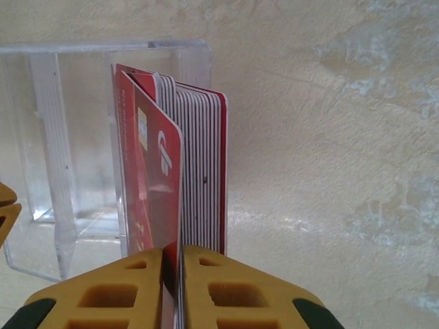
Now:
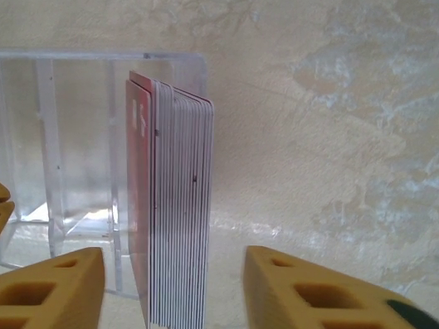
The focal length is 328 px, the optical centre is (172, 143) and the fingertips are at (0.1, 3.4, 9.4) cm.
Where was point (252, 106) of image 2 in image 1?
[273, 96]
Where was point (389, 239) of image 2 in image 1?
[436, 244]
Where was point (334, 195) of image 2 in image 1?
[370, 193]
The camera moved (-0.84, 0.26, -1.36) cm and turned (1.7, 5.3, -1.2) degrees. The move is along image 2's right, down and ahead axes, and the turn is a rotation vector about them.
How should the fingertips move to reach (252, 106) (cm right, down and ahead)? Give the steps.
Same point in image 1: (273, 96)
Lens distortion: small
Corrected for the turn = (273, 96) rotated by (-1.7, -5.3, 1.2) degrees = (241, 109)
Disparity in x = 241 - 252 = -11 px
Pixels from centre = 241 - 172 = 69 px
Depth = (focal length * move right - pixels from centre * move ahead) / disparity = (328 * (-0.84) - 69 * (-1.36)) / (-11) = (-275.52 - (-93.84)) / (-11) = -181.68 / (-11) = 16.5 cm
Right of the camera = (x - centre x) * depth / focal length = (252 - 172) * 16.5 / 328 = 4.0 cm
Down from the camera = (y - centre y) * depth / focal length = (106 - 143) * 16.5 / 328 = -1.9 cm
From the fingertips = (right, down, depth) - fingertips = (4.0, -1.9, 16.5) - (0.1, 3.4, 9.4) = (3.9, -5.3, 7.1) cm
Would closing now pinch that exact spot? no
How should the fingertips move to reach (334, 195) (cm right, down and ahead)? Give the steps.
Same point in image 1: (370, 193)
Lens distortion: small
Corrected for the turn = (370, 193) rotated by (-1.7, -5.3, 1.2) degrees = (330, 204)
Disparity in y = 204 - 195 = 9 px, too small to triangulate
Depth by eye: about 17.9 cm
Right of the camera: about 9.0 cm
Down from the camera: about 2.8 cm
From the fingertips = (right, down, depth) - fingertips = (9.0, 2.8, 17.9) - (0.1, 3.4, 9.4) = (8.9, -0.6, 8.5) cm
Would closing now pinch that exact spot? no
